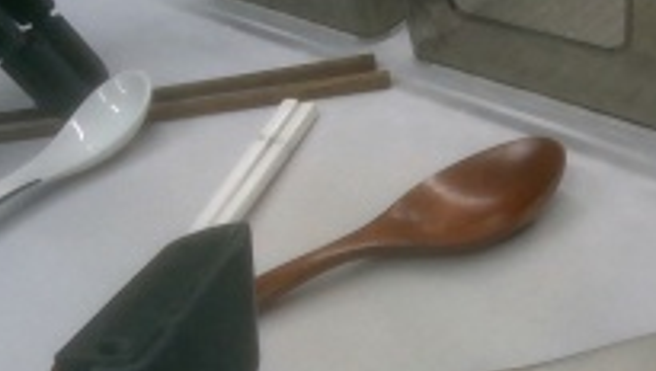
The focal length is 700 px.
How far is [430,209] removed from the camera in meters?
0.234

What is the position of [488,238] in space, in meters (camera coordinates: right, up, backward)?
(0.052, -0.017, -0.222)

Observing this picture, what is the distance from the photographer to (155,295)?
3.15 inches

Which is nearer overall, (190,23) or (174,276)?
(174,276)

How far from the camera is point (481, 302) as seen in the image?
21.5 cm

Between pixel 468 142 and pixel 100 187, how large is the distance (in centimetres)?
16.0

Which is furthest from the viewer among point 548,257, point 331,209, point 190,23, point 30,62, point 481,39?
point 190,23

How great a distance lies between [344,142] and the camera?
0.300 meters

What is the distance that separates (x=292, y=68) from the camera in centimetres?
34.5

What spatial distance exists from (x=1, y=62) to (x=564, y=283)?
0.898ft

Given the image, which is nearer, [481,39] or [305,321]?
[305,321]

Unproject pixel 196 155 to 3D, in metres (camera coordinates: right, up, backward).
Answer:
(-0.057, 0.013, -0.320)

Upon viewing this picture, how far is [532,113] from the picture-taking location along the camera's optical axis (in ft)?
0.930

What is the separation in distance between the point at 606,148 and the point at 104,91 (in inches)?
9.11

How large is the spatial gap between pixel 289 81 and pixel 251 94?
0.063 ft

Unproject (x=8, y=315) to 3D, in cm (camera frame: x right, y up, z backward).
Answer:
(-11.5, -4.8, -26.8)

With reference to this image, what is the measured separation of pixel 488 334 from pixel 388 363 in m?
0.031

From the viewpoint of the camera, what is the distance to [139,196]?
1.000 ft

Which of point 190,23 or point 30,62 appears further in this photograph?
point 190,23

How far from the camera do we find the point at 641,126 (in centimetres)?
25.9

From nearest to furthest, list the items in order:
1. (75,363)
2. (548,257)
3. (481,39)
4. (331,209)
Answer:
1. (75,363)
2. (548,257)
3. (331,209)
4. (481,39)

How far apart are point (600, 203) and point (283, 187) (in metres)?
0.124

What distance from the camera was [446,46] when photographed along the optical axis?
1.031ft
